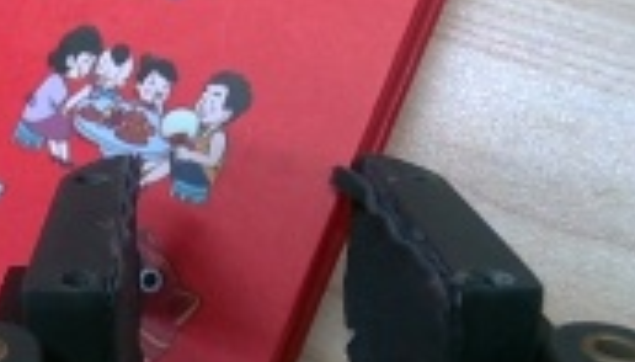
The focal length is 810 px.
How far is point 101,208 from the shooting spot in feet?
0.261

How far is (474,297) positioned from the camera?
0.223 feet

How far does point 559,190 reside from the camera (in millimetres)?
110

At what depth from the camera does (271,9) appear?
0.103 m

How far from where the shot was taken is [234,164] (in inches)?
3.95

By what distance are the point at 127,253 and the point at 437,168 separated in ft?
0.166

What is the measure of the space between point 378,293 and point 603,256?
0.037m

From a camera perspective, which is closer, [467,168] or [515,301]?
[515,301]

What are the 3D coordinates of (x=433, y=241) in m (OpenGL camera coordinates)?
(0.010, -0.005, -0.074)

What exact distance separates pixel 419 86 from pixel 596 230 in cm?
2.8

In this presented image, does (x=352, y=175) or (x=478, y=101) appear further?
(x=478, y=101)

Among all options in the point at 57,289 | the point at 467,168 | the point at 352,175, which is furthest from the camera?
the point at 467,168

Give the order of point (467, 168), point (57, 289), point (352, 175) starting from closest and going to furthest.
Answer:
point (57, 289) → point (352, 175) → point (467, 168)

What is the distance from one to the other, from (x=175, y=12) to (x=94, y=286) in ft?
0.171

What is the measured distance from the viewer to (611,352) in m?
0.071

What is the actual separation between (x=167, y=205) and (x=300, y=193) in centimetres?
1.7

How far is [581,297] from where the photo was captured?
0.350 ft

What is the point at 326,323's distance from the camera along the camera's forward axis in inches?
3.94

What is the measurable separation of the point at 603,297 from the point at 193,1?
2.52 inches

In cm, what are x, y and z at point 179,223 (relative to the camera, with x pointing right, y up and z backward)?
(-1.8, -0.5, -10.0)

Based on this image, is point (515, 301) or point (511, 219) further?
point (511, 219)

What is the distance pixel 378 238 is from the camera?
83mm

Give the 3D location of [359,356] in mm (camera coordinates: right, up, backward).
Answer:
(4, -19, -90)
